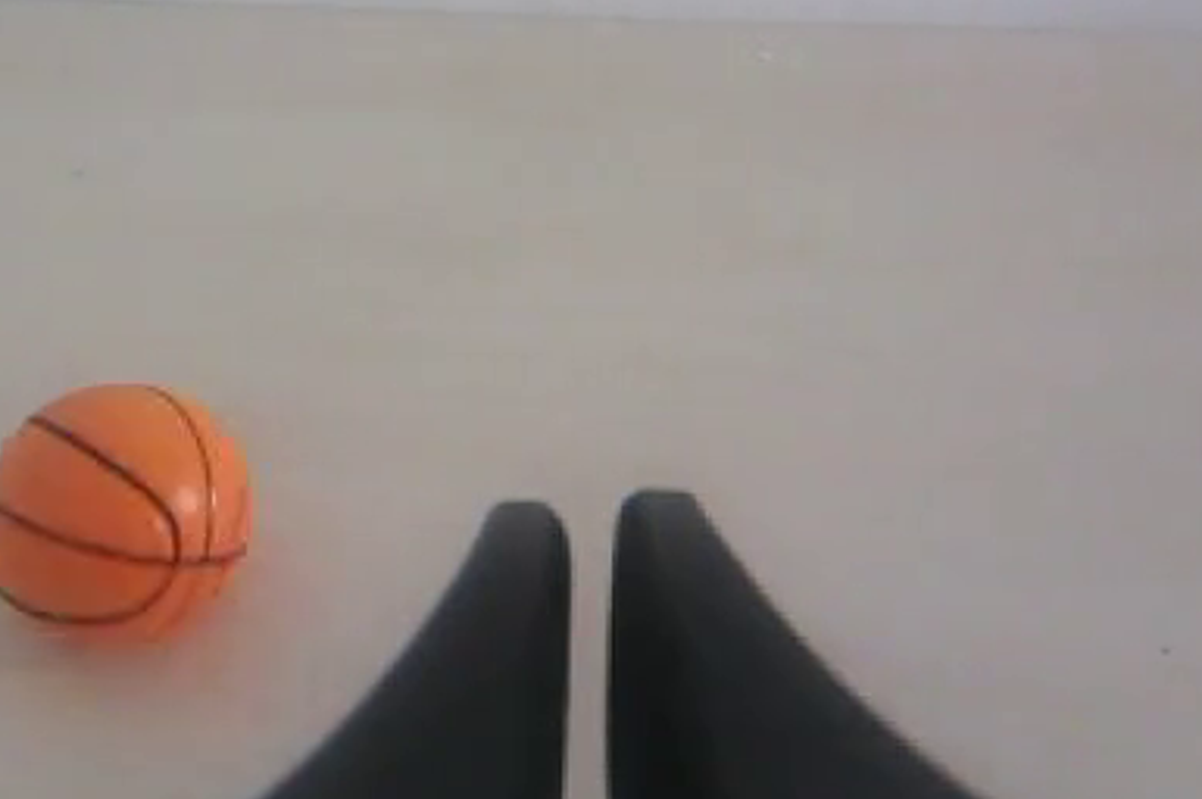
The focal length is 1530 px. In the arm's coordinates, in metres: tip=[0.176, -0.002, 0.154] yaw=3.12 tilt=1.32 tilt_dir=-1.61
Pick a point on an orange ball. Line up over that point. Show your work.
Orange ball: at (120, 507)
Spot straight below the gripper: below the image
Offset right in the image ~ -0.102 m
Offset up in the image ~ 0.176 m
Image right, in the arm's axes = (cos(yaw), sin(yaw)) = (cos(3.12), sin(3.12)) = (-1.000, 0.022)
Image up, in the arm's axes = (-sin(yaw), cos(yaw)) = (-0.022, -1.000)
Move = offset right * image right + offset up * image up = -0.102 * (-1.000, 0.022) + 0.176 * (-0.022, -1.000) = (0.098, -0.178) m
Goal = tip + move = (0.176, -0.002) + (0.098, -0.178) = (0.274, -0.180) m
Length of the move = sqrt(0.098**2 + (-0.178)**2) = 0.203 m
Lined up before the move (within 0.02 m)? 0.203 >= 0.02, so no
